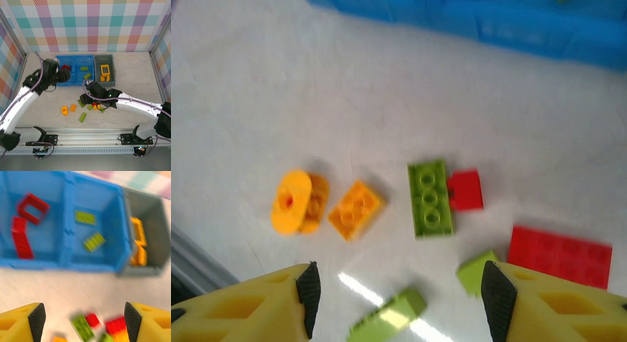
I'd like the distance from the camera to the green plate at (430, 198).
23 cm

distance from the lime brick at (384, 320) to point (296, 41)?
32 cm

Could you estimate how far the red plate at (559, 255) is from the camera?
20 cm

Report the point-to-point distance between the orange brick at (355, 208) and the green plate at (430, 198).
7 cm

How much distance separates the camera from the lime brick at (384, 320)?
22 cm

How much distance separates the camera from the small red brick at (464, 190)?
21 cm

